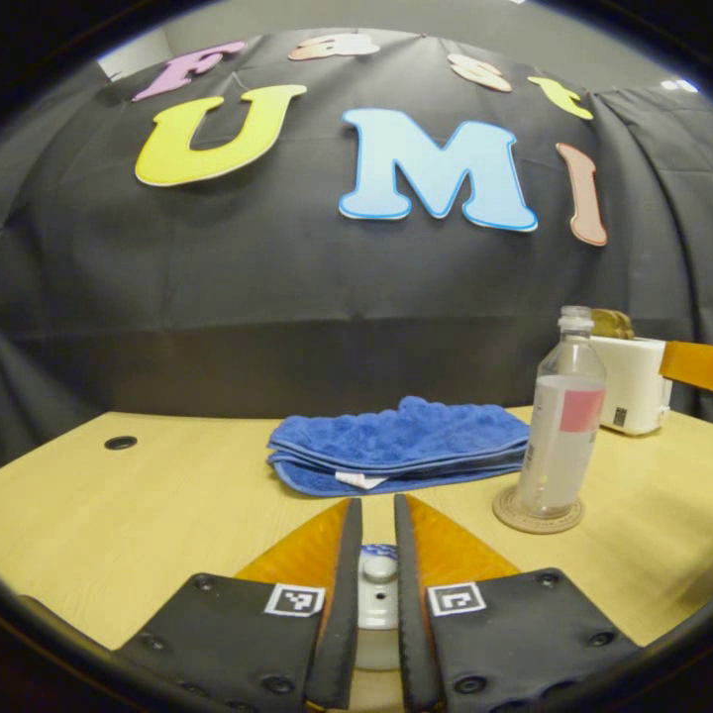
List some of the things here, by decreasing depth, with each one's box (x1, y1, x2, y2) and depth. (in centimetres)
- blue letter M: [339, 108, 537, 232], 45.6 cm
- blue towel: [268, 396, 528, 472], 38.7 cm
- white toaster: [590, 337, 672, 435], 34.7 cm
- blue towel: [273, 461, 520, 497], 29.9 cm
- round cork coaster: [492, 485, 584, 534], 25.3 cm
- clear plastic bottle: [515, 306, 606, 519], 20.0 cm

